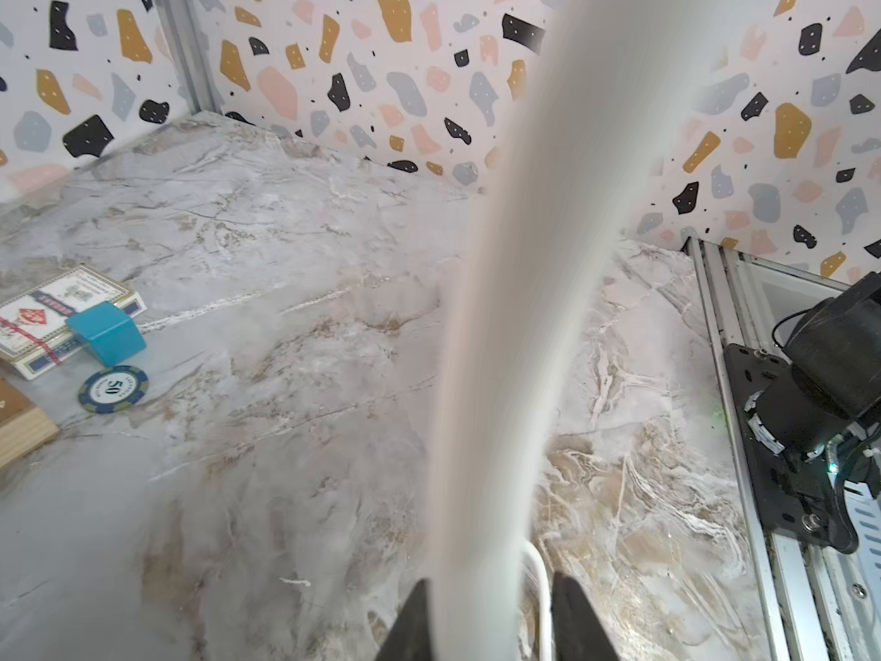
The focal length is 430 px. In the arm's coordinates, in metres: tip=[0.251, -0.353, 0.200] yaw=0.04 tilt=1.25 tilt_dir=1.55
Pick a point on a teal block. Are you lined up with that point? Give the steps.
Teal block: at (105, 329)
Going straight down, the gripper lands at: (501, 600)
Error right in the picture ~ -0.260 m
Error up in the picture ~ 0.198 m
Picture right, in the arm's axes = (cos(yaw), sin(yaw)) = (cos(0.04), sin(0.04)) = (0.999, 0.040)
Picture up, in the arm's axes = (-sin(yaw), cos(yaw)) = (-0.040, 0.999)
Move = error right * picture right + error up * picture up = -0.260 * (0.999, 0.040) + 0.198 * (-0.040, 0.999) = (-0.268, 0.187) m
Target = tip + move = (0.251, -0.353) + (-0.268, 0.187) = (-0.017, -0.166) m
Length of the move = sqrt((-0.268)**2 + 0.187**2) = 0.327 m
Lined up (within 0.02 m)? 0.327 >= 0.02, so no
